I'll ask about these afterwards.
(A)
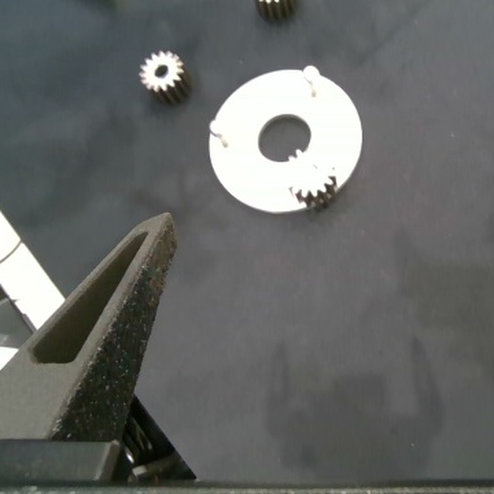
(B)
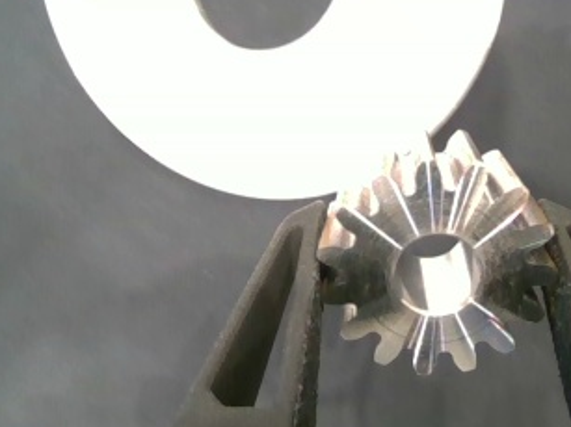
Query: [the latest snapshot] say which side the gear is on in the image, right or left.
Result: Right
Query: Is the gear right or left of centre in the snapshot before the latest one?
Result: Left
